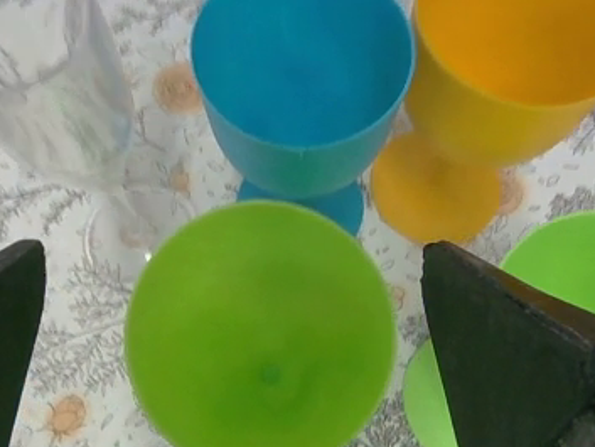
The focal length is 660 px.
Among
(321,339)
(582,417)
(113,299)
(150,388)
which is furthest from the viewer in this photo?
(113,299)

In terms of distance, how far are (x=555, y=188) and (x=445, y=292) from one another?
0.295 m

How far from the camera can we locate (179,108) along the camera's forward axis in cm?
41.7

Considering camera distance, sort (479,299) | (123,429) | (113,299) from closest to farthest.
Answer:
(479,299) → (123,429) → (113,299)

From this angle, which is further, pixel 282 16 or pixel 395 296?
pixel 395 296

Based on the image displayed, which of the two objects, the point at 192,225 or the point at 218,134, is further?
the point at 218,134

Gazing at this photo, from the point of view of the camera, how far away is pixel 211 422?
22.2 centimetres

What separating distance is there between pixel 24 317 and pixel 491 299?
0.090 metres

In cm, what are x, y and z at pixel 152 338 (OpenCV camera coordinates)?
(-4.7, 3.7, 21.2)

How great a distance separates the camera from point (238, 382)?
25.9 cm

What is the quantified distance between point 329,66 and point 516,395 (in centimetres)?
21.9

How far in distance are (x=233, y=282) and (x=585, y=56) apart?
16.8 centimetres

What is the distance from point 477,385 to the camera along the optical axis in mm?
122

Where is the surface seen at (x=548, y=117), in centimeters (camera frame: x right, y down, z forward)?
(8.8, -3.8, 23.8)

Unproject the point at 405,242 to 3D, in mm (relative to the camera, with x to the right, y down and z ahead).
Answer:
(61, 10, 390)

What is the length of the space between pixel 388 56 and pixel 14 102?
145 mm

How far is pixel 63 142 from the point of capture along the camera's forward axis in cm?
22.1

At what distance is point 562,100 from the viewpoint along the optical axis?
28.6 centimetres

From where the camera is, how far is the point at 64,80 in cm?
19.1

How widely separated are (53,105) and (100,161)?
53 millimetres

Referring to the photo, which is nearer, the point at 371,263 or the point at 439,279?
the point at 439,279

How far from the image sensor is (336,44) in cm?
28.7

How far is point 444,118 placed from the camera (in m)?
0.262
